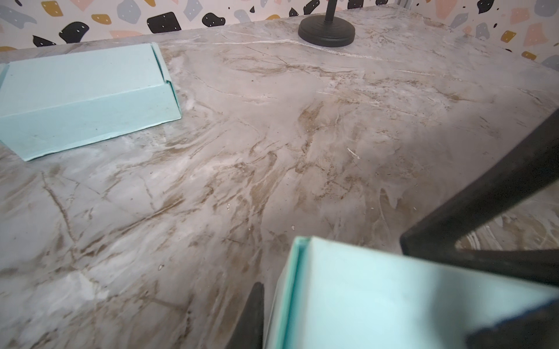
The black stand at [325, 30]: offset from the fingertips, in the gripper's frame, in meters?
It's 0.099 meters right, 0.163 meters up and 0.393 meters forward in the gripper's frame.
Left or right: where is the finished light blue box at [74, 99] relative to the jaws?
That's left.
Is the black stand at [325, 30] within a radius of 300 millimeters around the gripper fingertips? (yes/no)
No.
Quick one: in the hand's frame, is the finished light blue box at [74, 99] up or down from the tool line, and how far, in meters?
You'd move 0.071 meters up.
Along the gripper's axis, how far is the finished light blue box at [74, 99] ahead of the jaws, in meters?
Estimated 0.136 meters.
